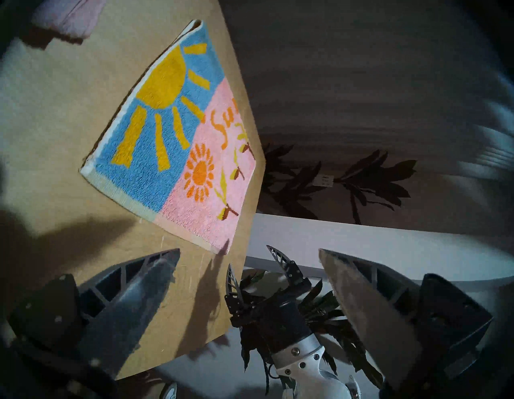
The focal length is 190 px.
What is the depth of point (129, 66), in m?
0.17
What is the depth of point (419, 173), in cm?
133.8
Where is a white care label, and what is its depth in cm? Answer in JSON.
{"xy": [322, 180], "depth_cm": 122.7}
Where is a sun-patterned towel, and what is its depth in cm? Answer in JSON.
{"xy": [172, 158], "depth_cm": 24.0}
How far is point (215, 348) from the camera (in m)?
1.21
